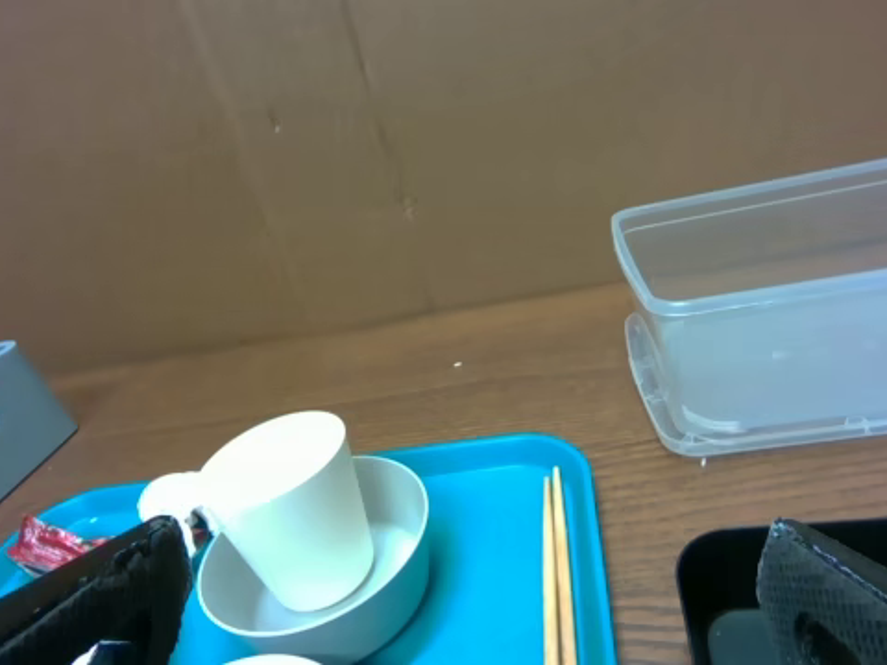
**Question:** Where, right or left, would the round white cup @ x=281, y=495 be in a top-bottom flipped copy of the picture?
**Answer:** left

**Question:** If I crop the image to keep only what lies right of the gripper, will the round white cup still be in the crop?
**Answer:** no

